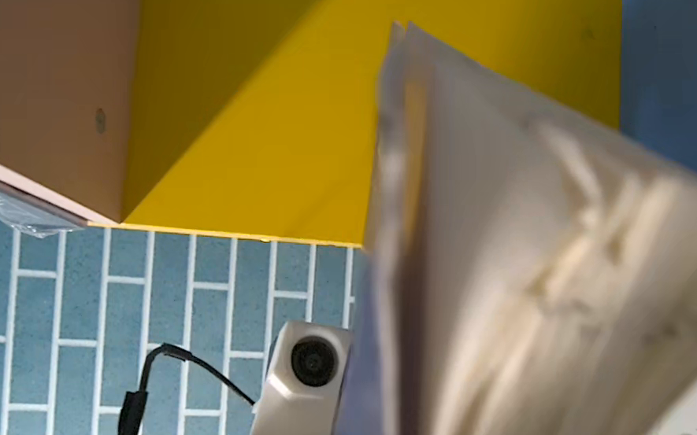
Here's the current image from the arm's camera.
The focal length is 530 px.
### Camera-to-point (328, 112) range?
Its depth is about 29.2 cm.

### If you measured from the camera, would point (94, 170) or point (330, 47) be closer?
The closer one is point (94, 170).

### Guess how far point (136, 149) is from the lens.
Roughly 28.6 cm.

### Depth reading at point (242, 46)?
The camera is 29.7 cm from point (242, 46).

